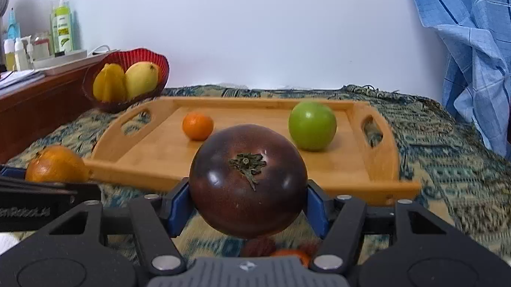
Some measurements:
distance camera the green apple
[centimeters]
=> 31.2 cm
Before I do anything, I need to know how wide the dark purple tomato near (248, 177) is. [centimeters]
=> 5.4 cm
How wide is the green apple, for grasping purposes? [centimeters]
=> 5.8 cm
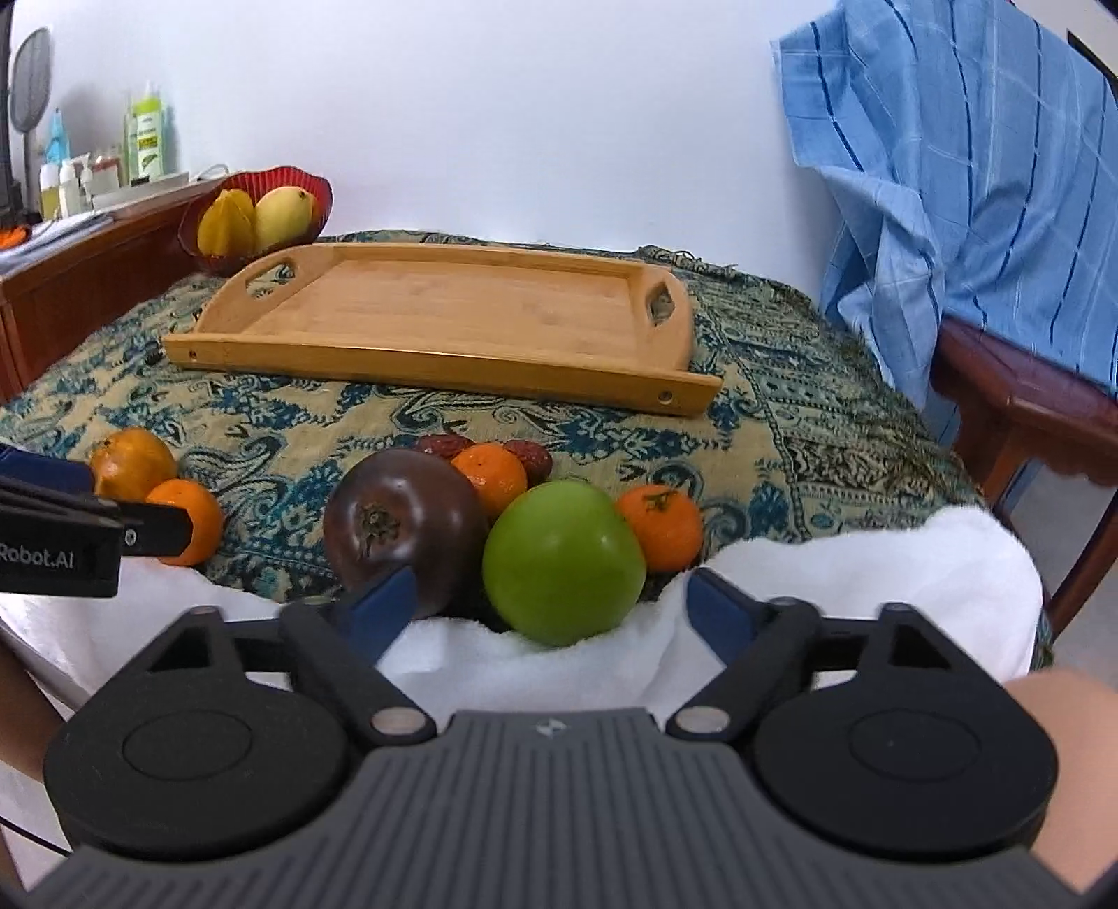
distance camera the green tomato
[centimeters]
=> 16.5 cm
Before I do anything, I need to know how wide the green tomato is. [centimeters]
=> 5.4 cm
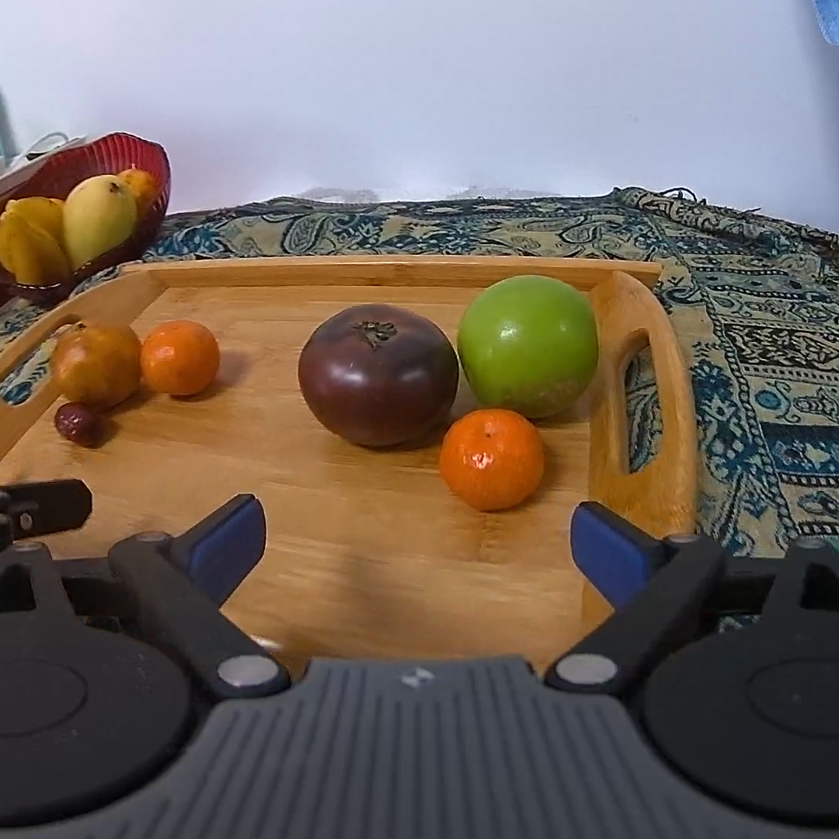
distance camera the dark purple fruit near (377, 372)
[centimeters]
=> 21.9 cm
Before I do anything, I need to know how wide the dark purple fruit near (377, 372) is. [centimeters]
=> 6.5 cm
